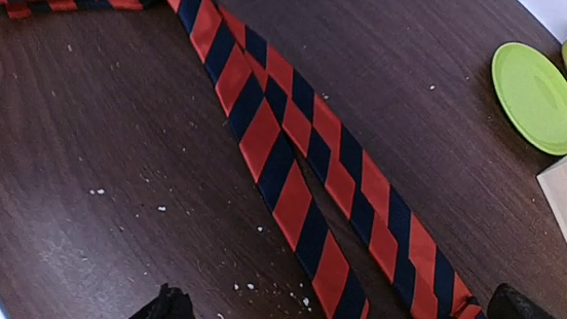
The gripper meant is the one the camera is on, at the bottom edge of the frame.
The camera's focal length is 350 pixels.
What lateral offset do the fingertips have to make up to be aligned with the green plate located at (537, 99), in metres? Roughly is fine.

Something like 0.25 metres right.

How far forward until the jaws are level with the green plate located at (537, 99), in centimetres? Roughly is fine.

About 30 centimetres.

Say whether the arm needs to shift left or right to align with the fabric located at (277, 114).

The answer is left.

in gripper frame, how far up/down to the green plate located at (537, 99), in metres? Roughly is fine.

You'd move 0.03 metres down.

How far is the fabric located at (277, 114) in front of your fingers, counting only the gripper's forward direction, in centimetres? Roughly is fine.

20 centimetres ahead.

